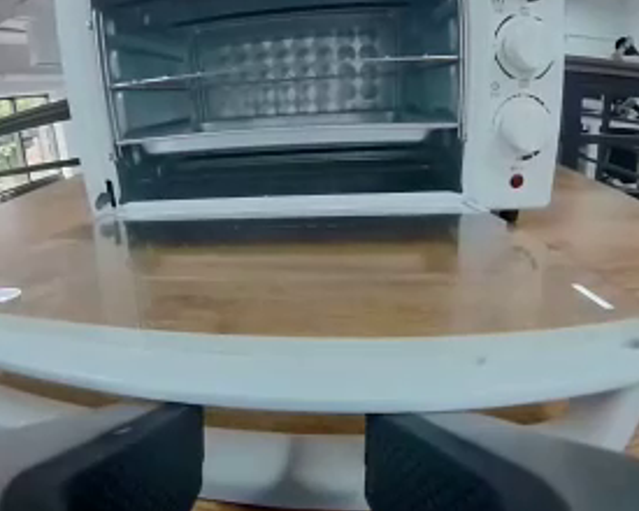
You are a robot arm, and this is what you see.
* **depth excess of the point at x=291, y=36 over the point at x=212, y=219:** 16 cm.
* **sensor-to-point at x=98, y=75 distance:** 25 cm.
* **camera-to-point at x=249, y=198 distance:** 26 cm.
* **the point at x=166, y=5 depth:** 29 cm.
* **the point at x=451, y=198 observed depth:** 29 cm.
